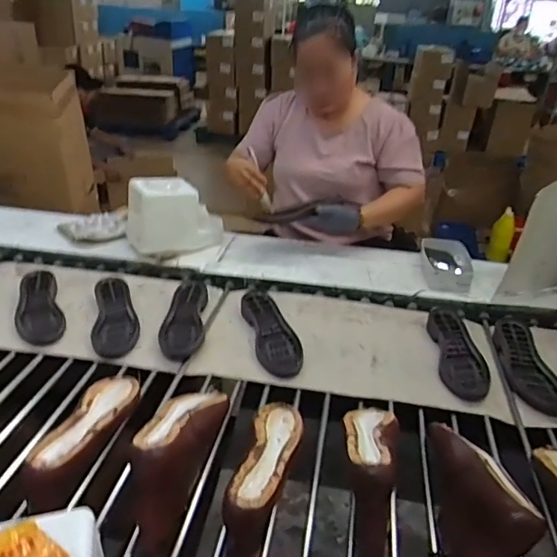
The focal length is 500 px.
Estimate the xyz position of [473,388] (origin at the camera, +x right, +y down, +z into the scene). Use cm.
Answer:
(36.7, 20.6, 94.2)

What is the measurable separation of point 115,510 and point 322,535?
393 mm

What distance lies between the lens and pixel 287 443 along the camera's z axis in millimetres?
760

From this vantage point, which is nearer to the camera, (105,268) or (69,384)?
(69,384)

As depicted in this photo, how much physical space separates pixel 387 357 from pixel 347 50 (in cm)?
79.8

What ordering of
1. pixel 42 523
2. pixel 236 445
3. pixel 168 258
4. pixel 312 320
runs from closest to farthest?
pixel 42 523 < pixel 236 445 < pixel 312 320 < pixel 168 258

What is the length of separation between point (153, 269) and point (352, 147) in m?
0.65

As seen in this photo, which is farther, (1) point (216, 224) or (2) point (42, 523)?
(1) point (216, 224)

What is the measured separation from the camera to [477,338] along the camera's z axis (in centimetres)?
115.0

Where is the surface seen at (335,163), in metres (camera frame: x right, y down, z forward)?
(0.162, -0.325, 1.416)

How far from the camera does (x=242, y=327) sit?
1.12 m

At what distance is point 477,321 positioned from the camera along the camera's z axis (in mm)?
1234

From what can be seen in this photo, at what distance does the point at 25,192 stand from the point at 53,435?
1774 millimetres

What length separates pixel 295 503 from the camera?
93.1cm

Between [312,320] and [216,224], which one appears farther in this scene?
[216,224]

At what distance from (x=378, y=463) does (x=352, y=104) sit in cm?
105.4

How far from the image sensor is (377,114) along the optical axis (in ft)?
4.59

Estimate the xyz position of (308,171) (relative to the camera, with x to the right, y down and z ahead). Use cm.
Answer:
(9.0, -31.8, 148.3)

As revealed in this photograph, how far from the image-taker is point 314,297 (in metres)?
1.26

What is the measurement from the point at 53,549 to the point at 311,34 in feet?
4.07

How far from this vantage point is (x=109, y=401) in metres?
0.82

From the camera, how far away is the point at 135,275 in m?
1.29

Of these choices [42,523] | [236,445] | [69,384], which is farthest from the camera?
[236,445]
